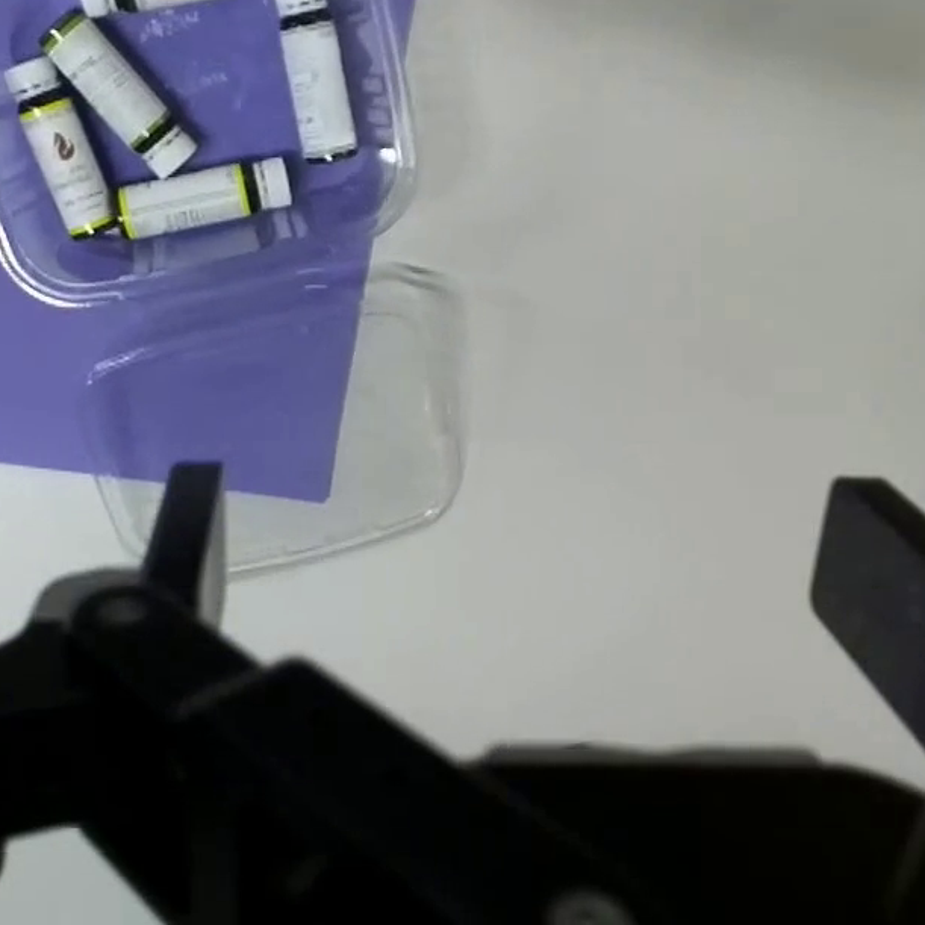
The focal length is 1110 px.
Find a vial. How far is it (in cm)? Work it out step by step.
Location: (80, 52)
Opposite edges: (56, 23), (180, 165)
Size in pixels = sqrt((180 - 56)^2 + (165 - 23)^2) = 189 px
Real size: about 7.8 cm
Distance from the camera = focal length * real size / size in pixels = 1110 * 7.8 / 189 = 45.8 cm
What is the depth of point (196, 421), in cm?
54.9
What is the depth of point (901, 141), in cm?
54.2
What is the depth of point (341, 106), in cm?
49.2
